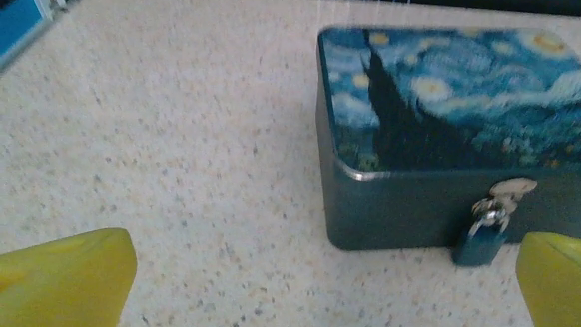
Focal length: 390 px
On screen, must the box at <433, 116> move down or up to reach the dim padlock?
=> Down.
Would the box at <433, 116> be to the left of the fingers in this picture?
=> No.
In the frame, is the dim padlock left or right of the gripper jaws?
=> Right.
If we drive the gripper forward 200 millimeters, do the fingertips go past the point where they'd be even with the box at <433, 116>?
=> Yes.
